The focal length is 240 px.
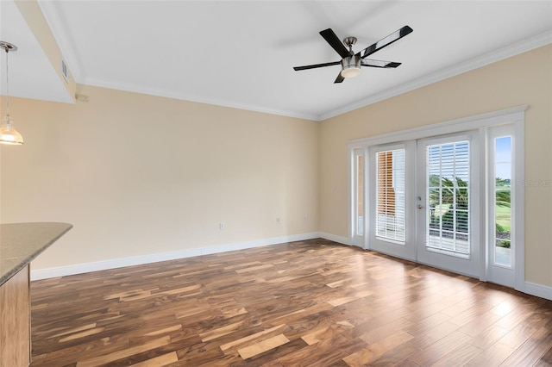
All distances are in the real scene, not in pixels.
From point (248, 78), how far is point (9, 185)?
3.63 meters

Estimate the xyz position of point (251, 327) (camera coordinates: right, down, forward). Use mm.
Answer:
(-227, 1336, 2221)

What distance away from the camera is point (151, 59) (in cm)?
314

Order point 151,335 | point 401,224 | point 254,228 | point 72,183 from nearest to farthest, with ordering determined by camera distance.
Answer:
1. point 151,335
2. point 72,183
3. point 401,224
4. point 254,228

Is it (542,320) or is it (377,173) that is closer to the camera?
(542,320)

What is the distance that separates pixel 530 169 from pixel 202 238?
480 cm

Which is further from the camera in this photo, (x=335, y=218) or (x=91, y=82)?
(x=335, y=218)

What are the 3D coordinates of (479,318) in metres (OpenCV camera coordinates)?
(1.98, 1.31, 2.33)

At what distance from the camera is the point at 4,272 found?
3.24 ft

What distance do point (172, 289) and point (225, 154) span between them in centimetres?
258

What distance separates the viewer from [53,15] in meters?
2.31

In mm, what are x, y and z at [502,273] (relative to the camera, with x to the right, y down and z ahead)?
(2905, 1156, 3080)

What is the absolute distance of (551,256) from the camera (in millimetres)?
2654

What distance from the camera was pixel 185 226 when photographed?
4.34 m

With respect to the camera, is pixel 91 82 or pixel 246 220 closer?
pixel 91 82

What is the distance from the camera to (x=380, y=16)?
239 centimetres

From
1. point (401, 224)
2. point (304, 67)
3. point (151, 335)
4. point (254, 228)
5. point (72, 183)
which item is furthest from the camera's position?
point (254, 228)

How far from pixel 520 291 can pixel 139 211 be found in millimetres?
5361

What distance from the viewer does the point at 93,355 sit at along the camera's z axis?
73.5 inches

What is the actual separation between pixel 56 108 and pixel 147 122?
1173 mm

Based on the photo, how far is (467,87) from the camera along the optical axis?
3352 millimetres

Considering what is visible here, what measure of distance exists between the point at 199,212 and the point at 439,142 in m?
4.18

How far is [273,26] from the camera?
99.3 inches
